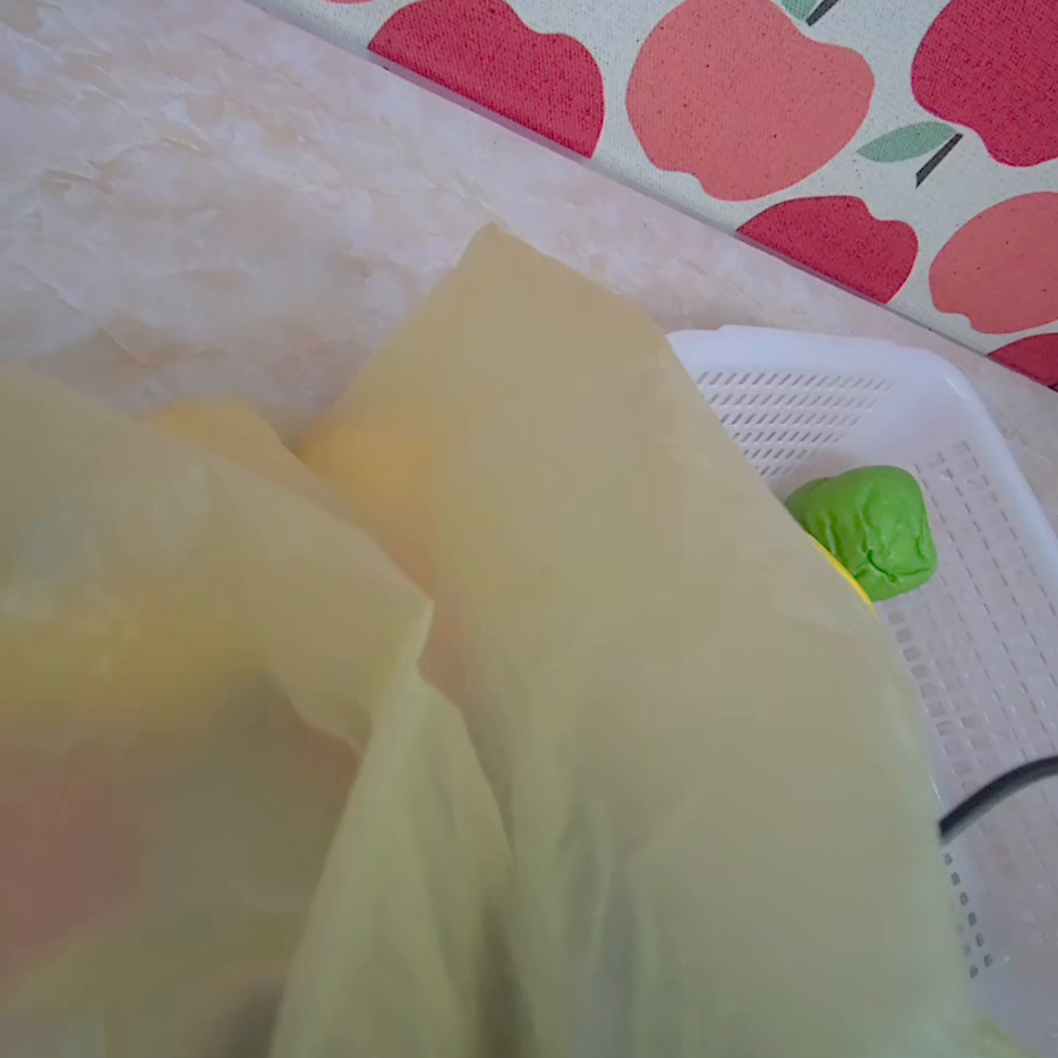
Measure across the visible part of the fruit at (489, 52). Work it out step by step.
Actual size ≈ 15.9 cm
Endpoints: (401, 8), (602, 108)
Size in pixels = √((602 - 401)² + (108 - 8)²) = 225 px
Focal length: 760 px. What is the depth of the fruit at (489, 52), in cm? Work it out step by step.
Distance = focal length × actual size / size in pixels = 760 × 15.9 / 225 = 53.7 cm
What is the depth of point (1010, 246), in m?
0.666
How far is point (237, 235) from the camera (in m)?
0.390
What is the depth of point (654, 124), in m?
0.575
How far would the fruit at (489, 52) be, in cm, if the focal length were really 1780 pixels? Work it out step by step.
Distance = focal length × actual size / size in pixels = 1780 × 15.9 / 225 = 125.8 cm
